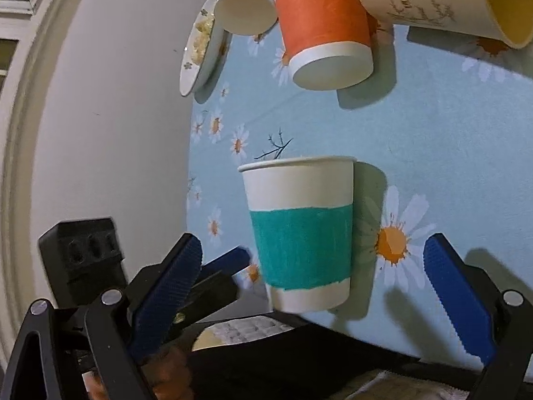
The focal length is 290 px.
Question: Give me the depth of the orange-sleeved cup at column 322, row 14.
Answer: The camera is 162 mm from the orange-sleeved cup at column 322, row 14.

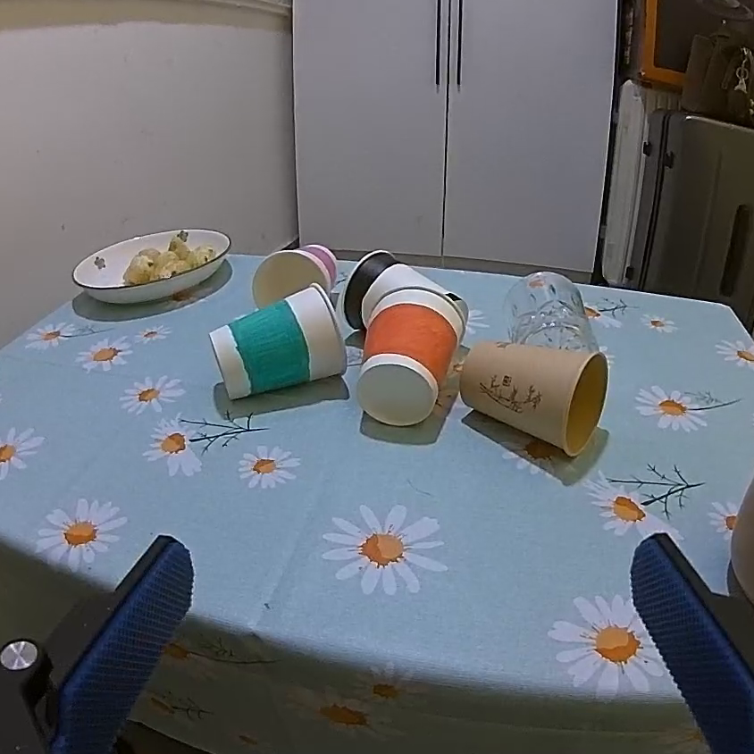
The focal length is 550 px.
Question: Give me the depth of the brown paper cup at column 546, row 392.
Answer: The camera is 331 mm from the brown paper cup at column 546, row 392.

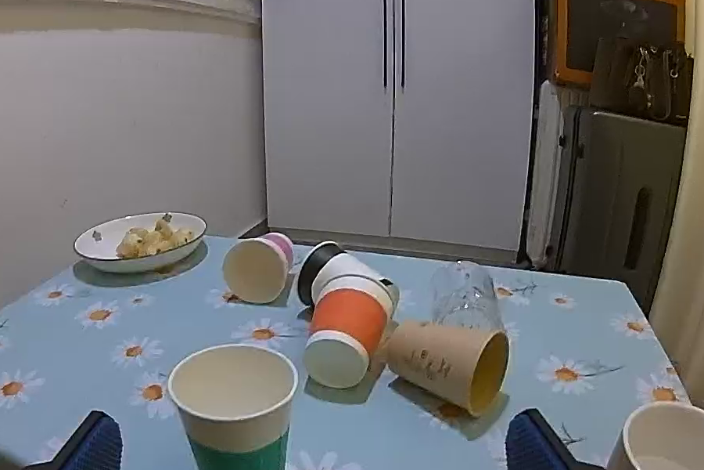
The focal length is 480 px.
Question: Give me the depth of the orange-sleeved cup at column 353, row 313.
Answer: The camera is 408 mm from the orange-sleeved cup at column 353, row 313.

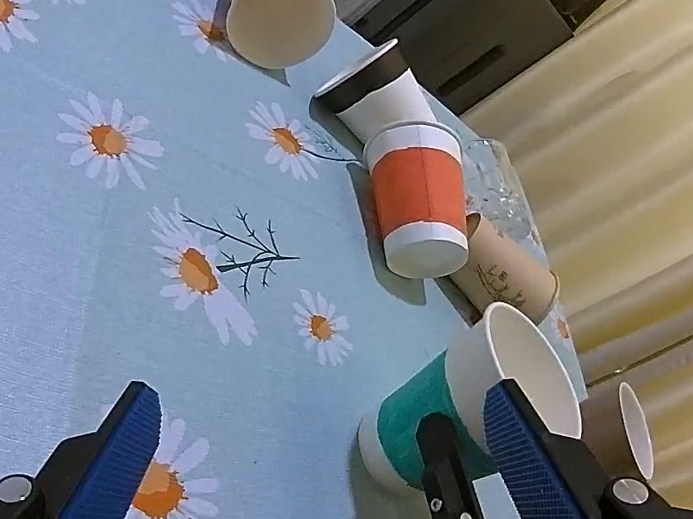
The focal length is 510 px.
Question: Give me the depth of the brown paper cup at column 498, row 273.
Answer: The camera is 362 mm from the brown paper cup at column 498, row 273.

